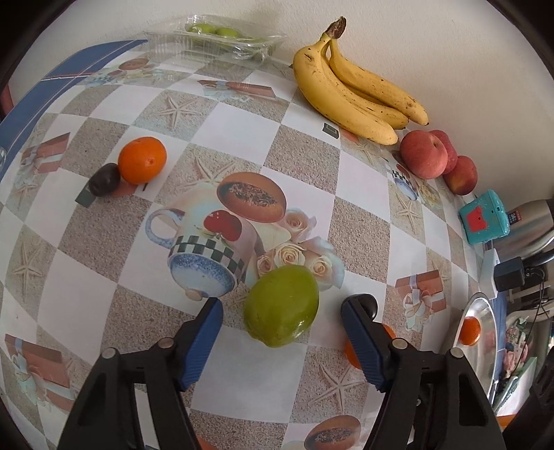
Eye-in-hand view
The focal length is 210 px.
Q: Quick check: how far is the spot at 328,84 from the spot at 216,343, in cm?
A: Roughly 27.8 cm
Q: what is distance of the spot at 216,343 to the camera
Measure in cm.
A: Roughly 11.5 cm
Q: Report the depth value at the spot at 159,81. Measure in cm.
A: Roughly 16.2 cm
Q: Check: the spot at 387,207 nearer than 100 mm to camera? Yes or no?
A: No
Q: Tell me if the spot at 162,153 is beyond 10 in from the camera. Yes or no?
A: No
